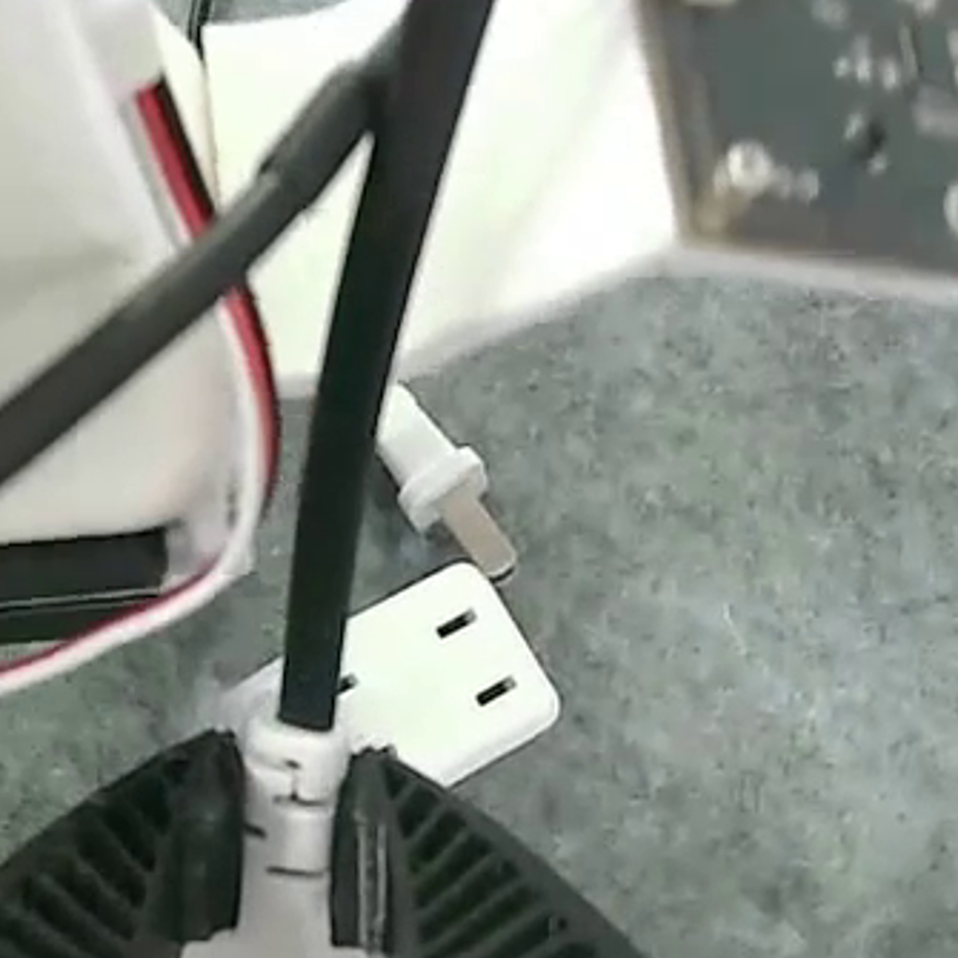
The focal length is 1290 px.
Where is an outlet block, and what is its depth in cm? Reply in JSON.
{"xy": [410, 676], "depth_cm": 21.2}
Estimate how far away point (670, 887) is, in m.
0.221
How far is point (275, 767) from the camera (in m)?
0.129
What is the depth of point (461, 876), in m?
0.110
